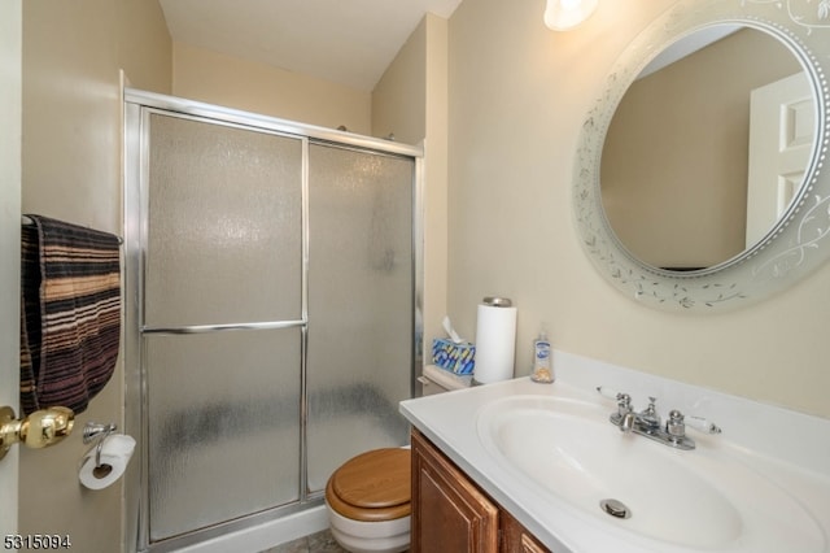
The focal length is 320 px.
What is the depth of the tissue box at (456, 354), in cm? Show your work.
Edges: (431, 356), (475, 356)
Physical size ≈ 20.3 cm
Size in pixels = 475 - 431 = 44 px
Depth = focal length × physical size / size in pixels = 320 × 20.3 / 44 = 147.6 cm
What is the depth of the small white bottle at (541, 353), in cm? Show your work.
Edges: (541, 330), (545, 383)
Physical size ≈ 18.4 cm
Size in pixels = √((545 - 541)² + (383 - 330)²) = 53 px
Depth = focal length × physical size / size in pixels = 320 × 18.4 / 53 = 111.1 cm
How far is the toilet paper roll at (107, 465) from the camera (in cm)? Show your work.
Edges: (120, 433), (92, 490)
Physical size ≈ 18.6 cm
Size in pixels = √((120 - 92)² + (490 - 433)²) = 64 px
Depth = focal length × physical size / size in pixels = 320 × 18.6 / 64 = 93.0 cm
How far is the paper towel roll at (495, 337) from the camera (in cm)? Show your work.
Edges: (495, 304), (490, 383)
Physical size ≈ 30.6 cm
Size in pixels = √((495 - 490)² + (383 - 304)²) = 79 px
Depth = focal length × physical size / size in pixels = 320 × 30.6 / 79 = 123.9 cm
